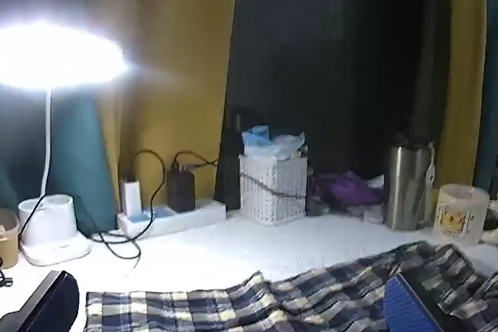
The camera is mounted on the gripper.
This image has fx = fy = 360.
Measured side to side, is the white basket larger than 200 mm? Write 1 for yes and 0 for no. 0
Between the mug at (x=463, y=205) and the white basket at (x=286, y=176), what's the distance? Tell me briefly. Somewhere around 311 mm.
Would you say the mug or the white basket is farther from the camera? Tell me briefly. The white basket, I'd say.
